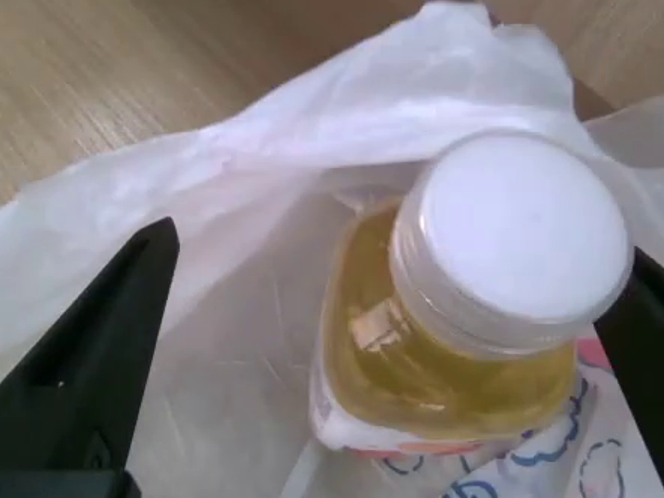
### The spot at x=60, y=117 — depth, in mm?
292 mm

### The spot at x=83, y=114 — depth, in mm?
294 mm

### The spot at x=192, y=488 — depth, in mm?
206 mm

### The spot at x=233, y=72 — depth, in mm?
323 mm

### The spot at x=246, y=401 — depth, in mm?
222 mm

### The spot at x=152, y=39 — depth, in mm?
326 mm

